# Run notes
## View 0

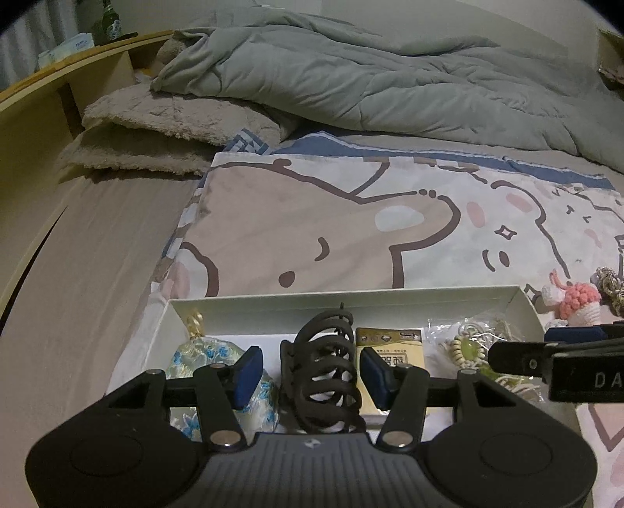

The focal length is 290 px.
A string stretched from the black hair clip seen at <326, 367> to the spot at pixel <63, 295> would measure 37.8 cm.
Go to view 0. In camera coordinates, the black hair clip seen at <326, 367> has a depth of 16.6 cm.
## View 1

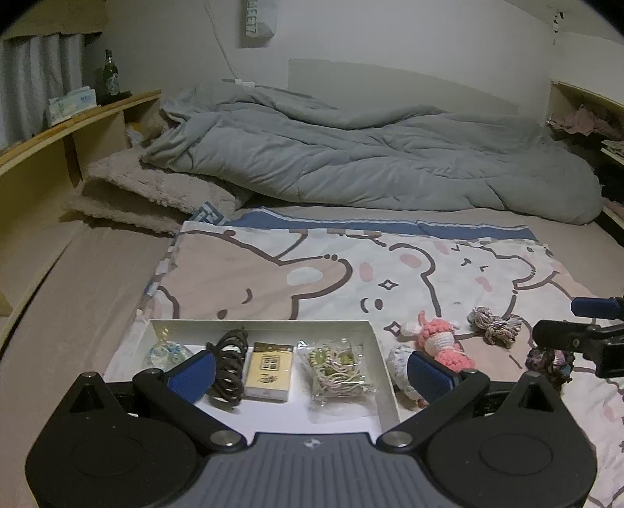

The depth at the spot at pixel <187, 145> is 57.4 cm.
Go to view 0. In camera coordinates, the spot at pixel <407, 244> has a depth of 32.1 cm.
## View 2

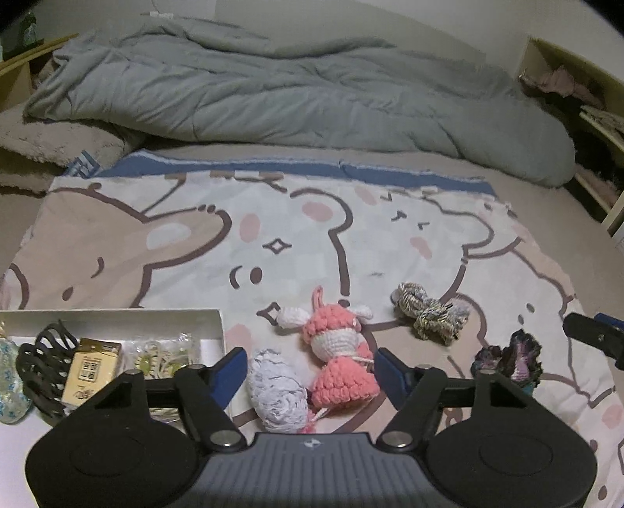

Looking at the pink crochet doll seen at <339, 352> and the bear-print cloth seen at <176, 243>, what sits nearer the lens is the pink crochet doll.
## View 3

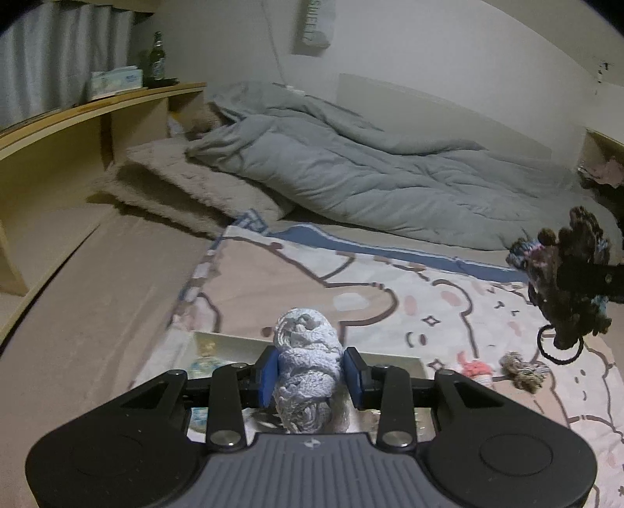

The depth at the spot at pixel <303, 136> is 75.6 cm.
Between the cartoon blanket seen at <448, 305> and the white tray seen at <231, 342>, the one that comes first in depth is the white tray.
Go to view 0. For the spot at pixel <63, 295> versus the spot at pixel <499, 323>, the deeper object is the spot at pixel <63, 295>.
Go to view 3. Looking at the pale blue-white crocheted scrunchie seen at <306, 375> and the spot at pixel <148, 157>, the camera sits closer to the pale blue-white crocheted scrunchie seen at <306, 375>.
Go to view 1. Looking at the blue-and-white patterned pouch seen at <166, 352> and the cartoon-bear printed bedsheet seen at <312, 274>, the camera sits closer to the blue-and-white patterned pouch.
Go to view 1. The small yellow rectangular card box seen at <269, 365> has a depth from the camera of 35.0 cm.
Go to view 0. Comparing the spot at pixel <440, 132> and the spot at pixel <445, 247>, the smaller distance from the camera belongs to the spot at pixel <445, 247>.
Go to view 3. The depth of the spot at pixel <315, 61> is 91.6 cm.
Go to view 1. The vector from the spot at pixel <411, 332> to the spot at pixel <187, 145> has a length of 60.7 cm.
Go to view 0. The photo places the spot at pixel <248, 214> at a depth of 34.8 cm.
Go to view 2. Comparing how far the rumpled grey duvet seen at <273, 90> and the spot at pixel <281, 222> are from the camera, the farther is the rumpled grey duvet seen at <273, 90>.
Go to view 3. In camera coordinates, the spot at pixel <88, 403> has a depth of 28.3 cm.
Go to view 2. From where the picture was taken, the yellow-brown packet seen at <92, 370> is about 20.6 cm away.
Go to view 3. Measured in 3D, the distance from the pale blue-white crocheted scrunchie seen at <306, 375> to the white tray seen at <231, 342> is 25.0 cm.
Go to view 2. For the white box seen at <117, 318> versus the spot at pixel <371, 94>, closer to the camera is the white box seen at <117, 318>.
